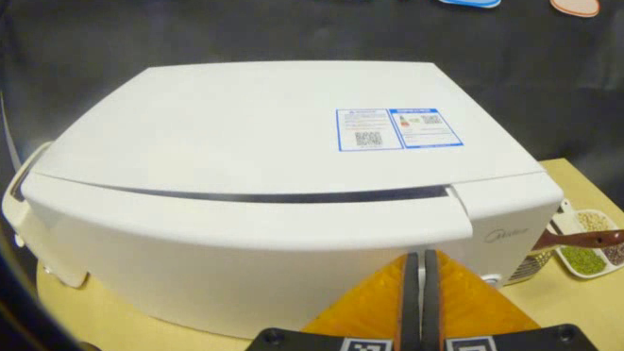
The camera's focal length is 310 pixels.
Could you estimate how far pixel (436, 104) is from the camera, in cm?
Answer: around 24.5 cm
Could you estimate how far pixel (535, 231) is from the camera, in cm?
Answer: around 16.9 cm
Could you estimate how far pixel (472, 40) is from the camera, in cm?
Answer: around 42.6 cm
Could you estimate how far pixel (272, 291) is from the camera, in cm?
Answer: around 19.3 cm
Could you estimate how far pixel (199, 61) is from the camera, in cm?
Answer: around 46.3 cm
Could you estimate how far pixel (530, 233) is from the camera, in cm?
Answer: around 16.9 cm
